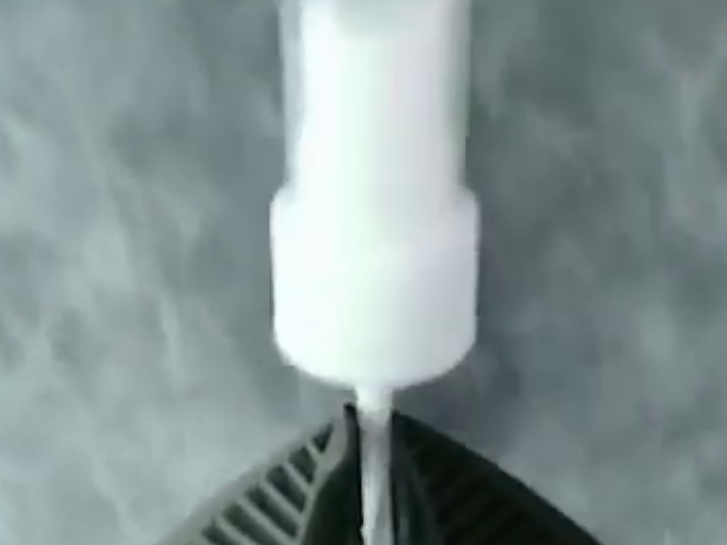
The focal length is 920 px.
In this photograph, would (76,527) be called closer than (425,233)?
No

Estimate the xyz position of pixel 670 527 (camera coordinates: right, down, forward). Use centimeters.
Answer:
(4.3, 3.6, 12.5)

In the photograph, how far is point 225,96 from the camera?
0.12m

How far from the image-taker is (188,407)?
0.13 meters

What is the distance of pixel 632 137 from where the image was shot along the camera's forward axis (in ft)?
0.37

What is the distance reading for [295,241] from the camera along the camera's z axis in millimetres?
106

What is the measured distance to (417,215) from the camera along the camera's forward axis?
0.10m

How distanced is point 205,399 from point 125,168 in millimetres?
32

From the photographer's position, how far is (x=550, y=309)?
0.392 feet

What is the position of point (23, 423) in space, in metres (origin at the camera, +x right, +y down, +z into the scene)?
(-0.047, 0.021, 0.133)

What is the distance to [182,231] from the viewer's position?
123mm

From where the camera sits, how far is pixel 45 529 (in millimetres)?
136

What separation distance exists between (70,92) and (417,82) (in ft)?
0.16

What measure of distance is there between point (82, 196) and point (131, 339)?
20mm

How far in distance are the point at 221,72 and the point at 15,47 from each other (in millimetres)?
25

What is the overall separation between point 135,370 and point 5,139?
33 millimetres

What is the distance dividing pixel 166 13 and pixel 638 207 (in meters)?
0.06

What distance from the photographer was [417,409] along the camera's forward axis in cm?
12.5

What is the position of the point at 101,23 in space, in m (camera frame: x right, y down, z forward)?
(-0.032, -0.030, 0.119)
